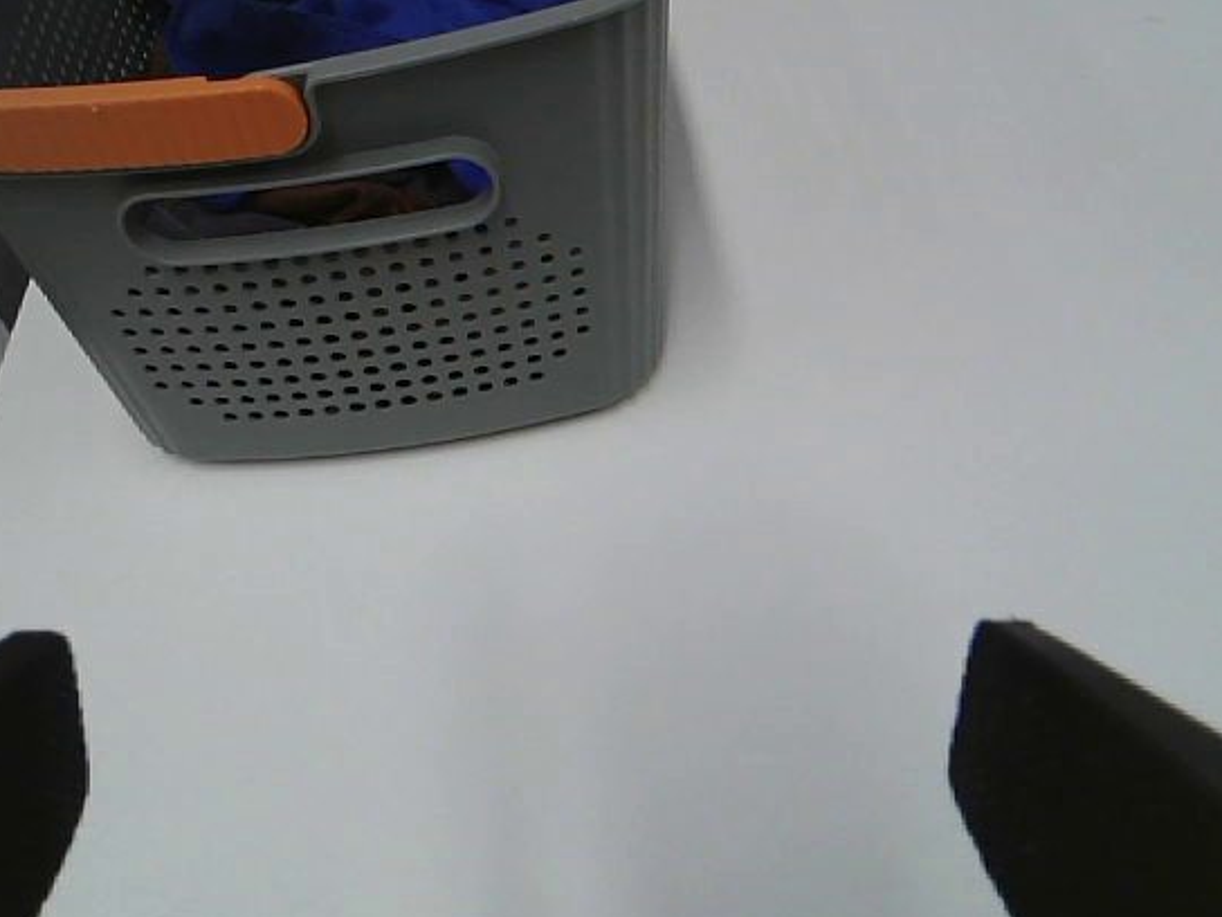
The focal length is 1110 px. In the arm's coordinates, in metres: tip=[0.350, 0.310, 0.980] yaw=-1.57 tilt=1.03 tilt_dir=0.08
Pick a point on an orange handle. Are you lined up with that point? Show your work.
Orange handle: at (77, 113)
Where the gripper would land if lowered vertically: below the picture
Gap right in the picture: about -0.133 m
Gap up in the picture: about 0.213 m
Picture right, in the arm's axes = (cos(yaw), sin(yaw)) = (cos(-1.57), sin(-1.57)) = (0.001, -1.000)
Picture up, in the arm's axes = (-sin(yaw), cos(yaw)) = (1.000, 0.001)
Move = gap right * picture right + gap up * picture up = -0.133 * (0.001, -1.000) + 0.213 * (1.000, 0.001) = (0.213, 0.133) m
New position = tip + move = (0.350, 0.310) + (0.213, 0.133) = (0.563, 0.443) m
Length of the move = sqrt(0.213^2 + 0.133^2) = 0.251 m
Lined up (within 0.02 m)? 0.251 >= 0.02, so no
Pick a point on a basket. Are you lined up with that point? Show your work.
Basket: at (369, 329)
Where the gripper would land if lowered vertically: below the picture
Gap right in the picture: about -0.072 m
Gap up in the picture: about 0.222 m
Picture right, in the arm's axes = (cos(yaw), sin(yaw)) = (cos(-1.57), sin(-1.57)) = (0.001, -1.000)
Picture up, in the arm's axes = (-sin(yaw), cos(yaw)) = (1.000, 0.001)
Move = gap right * picture right + gap up * picture up = -0.072 * (0.001, -1.000) + 0.222 * (1.000, 0.001) = (0.222, 0.072) m
New position = tip + move = (0.350, 0.310) + (0.222, 0.072) = (0.572, 0.382) m
Length of the move = sqrt(0.222^2 + 0.072^2) = 0.233 m
Lined up (within 0.02 m)? 0.233 >= 0.02, so no
